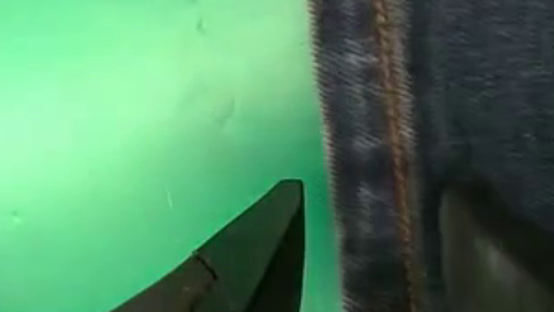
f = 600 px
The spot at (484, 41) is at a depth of 3.9 inches.
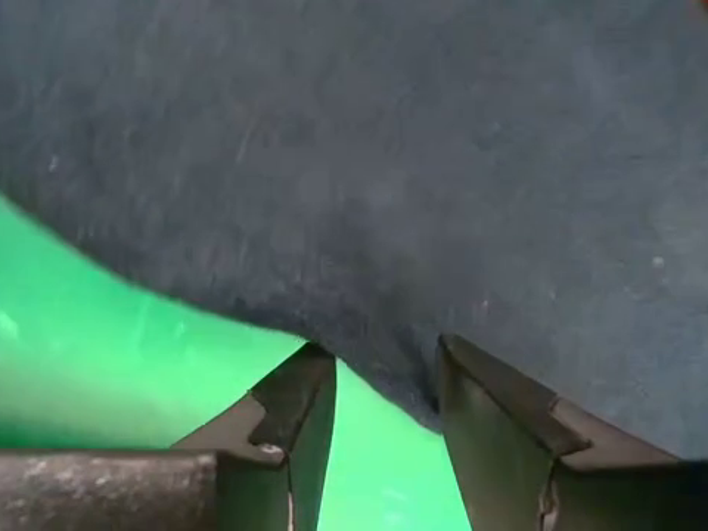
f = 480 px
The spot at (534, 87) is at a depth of 5.4 inches.
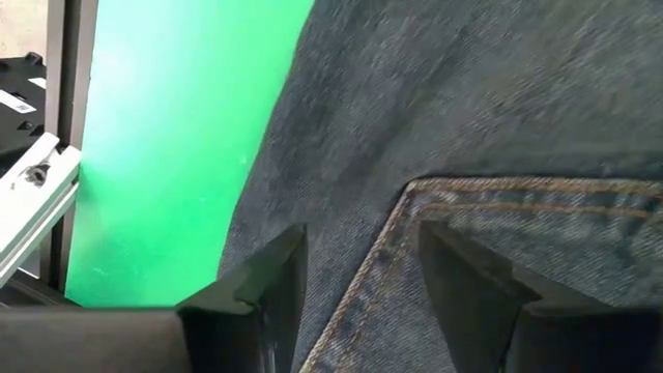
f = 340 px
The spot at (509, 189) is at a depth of 4.4 inches.
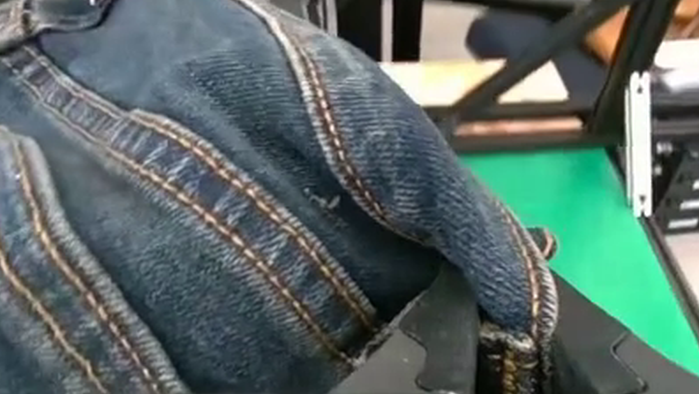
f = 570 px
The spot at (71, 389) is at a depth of 4.7 inches.
